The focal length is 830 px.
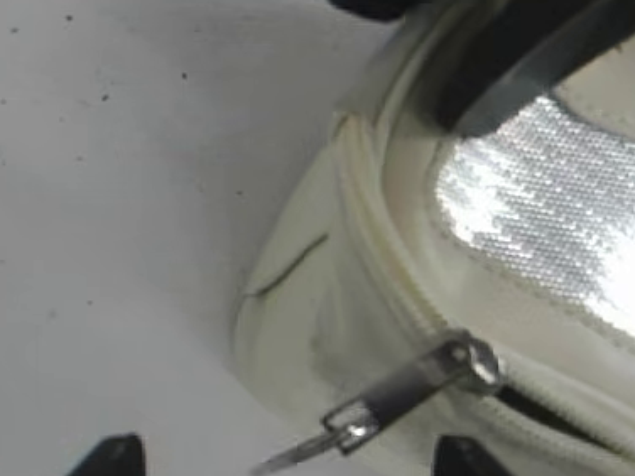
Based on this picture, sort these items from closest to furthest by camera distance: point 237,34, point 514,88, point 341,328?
point 514,88 → point 341,328 → point 237,34

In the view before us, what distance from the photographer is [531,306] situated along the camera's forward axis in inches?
6.15

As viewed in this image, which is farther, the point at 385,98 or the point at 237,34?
the point at 237,34

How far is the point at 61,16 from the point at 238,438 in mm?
157

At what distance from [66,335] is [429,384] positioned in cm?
14.5

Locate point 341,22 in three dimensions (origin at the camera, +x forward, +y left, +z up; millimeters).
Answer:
(321, -9, 82)

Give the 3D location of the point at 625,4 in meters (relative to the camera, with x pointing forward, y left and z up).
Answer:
(0.129, -0.046, 0.035)

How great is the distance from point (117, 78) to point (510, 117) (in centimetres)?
16.8

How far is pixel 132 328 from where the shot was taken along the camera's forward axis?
0.265 m

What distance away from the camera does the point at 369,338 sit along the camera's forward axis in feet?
0.549

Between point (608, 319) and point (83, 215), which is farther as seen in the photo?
point (83, 215)

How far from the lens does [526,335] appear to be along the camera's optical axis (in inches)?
6.03

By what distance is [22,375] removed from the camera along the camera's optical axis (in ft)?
0.824

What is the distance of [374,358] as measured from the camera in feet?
0.553

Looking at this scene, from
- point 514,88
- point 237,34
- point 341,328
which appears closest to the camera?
point 514,88

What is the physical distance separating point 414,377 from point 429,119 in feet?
0.163

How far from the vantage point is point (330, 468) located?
0.892ft

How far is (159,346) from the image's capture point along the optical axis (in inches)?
10.47

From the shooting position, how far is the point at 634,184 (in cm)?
17.4

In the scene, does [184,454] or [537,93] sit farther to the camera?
[184,454]

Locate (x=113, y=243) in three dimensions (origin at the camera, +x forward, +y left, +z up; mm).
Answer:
(271, 67, -2)

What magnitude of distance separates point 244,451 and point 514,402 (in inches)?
5.27

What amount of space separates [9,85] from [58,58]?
0.063ft
